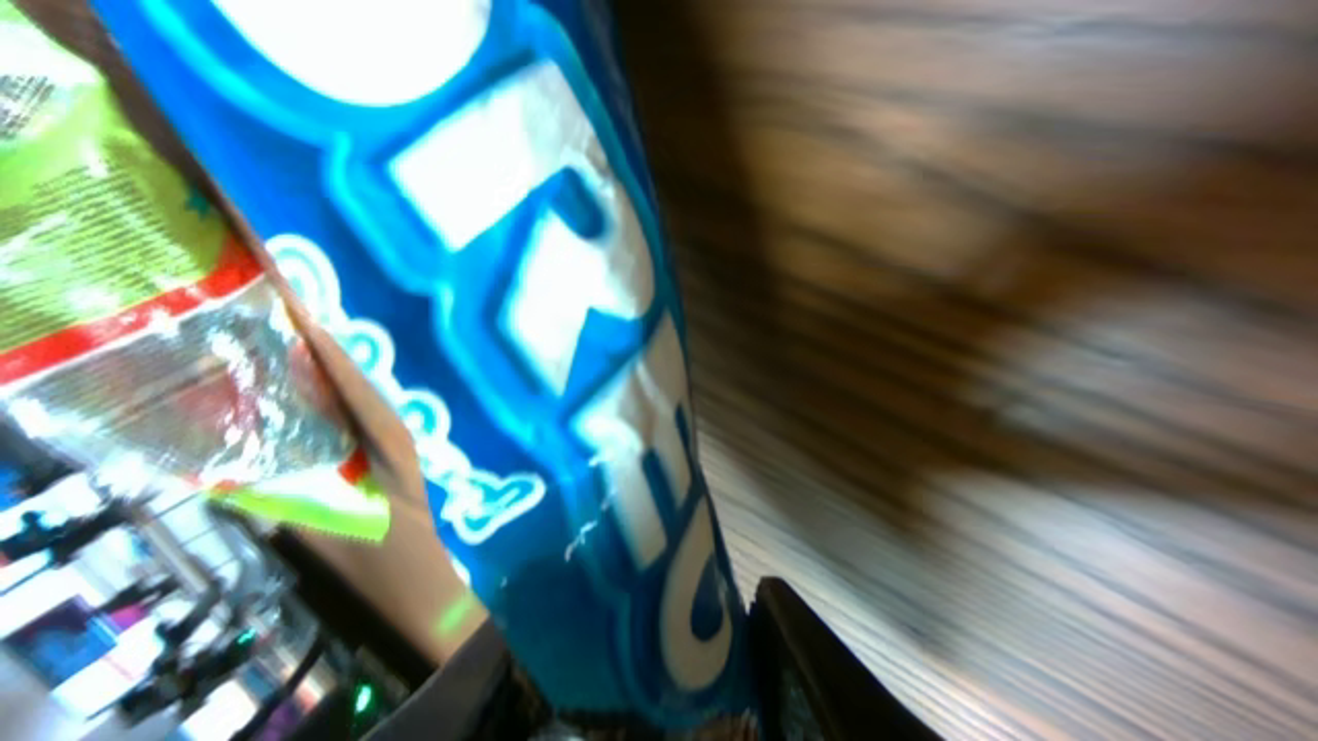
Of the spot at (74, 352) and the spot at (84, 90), the spot at (74, 352) is higher.
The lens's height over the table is 3 inches.
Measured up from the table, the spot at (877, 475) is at 0 inches.
